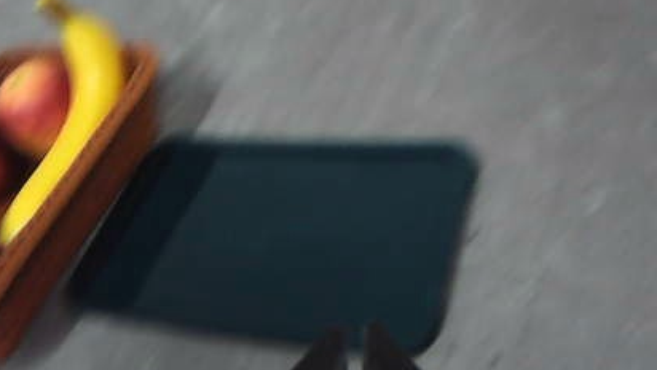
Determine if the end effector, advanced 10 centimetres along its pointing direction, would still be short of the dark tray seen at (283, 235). Yes
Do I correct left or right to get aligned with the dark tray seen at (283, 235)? Left
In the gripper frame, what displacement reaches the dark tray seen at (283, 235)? Left by 4.5 centimetres, down by 13.7 centimetres, forward by 32.7 centimetres
